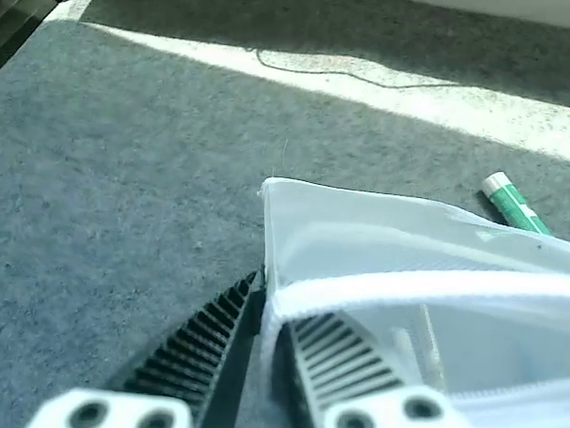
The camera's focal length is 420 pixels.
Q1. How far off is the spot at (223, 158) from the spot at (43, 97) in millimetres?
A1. 212

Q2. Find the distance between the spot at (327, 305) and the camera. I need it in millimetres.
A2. 106

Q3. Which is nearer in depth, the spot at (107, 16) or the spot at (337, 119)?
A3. spot at (337, 119)

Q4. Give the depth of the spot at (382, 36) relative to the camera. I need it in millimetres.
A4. 431

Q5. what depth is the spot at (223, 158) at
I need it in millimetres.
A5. 380

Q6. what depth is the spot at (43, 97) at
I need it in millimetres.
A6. 433

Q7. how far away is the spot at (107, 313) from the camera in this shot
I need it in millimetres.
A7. 324

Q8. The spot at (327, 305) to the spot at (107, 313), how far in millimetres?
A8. 268

